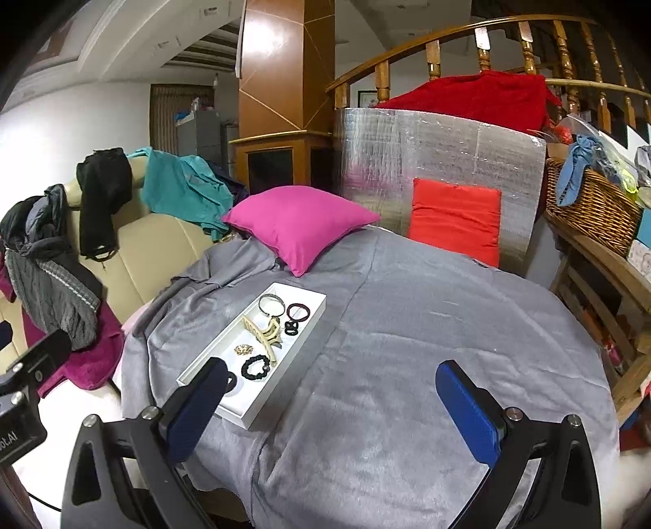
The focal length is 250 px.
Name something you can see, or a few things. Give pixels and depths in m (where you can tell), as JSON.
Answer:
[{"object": "small black tie", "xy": [291, 328]}, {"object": "silver foil panel", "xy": [440, 150], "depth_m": 0.913}]

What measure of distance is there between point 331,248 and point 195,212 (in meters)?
0.515

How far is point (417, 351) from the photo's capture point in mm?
459

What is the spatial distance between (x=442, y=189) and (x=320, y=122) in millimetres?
654

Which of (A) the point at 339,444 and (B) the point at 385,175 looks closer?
(A) the point at 339,444

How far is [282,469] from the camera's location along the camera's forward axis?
27.9 cm

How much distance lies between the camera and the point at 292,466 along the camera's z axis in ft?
0.928

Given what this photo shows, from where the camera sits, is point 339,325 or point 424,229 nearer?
point 339,325

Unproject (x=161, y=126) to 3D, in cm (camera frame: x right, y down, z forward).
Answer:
(-295.5, -281.2, 294.5)

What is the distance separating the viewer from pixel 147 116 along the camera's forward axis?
261.7cm

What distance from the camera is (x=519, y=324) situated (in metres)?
0.506

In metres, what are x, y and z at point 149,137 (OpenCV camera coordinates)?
(-3.082, -2.546, 2.854)

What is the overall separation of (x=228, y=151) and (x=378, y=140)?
3968 millimetres

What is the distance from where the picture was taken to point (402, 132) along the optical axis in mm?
940

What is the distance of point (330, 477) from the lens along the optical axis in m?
0.269

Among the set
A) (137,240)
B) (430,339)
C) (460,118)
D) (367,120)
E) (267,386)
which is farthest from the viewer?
(367,120)

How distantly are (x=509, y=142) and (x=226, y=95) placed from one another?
5075 mm

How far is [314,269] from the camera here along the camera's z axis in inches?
30.90
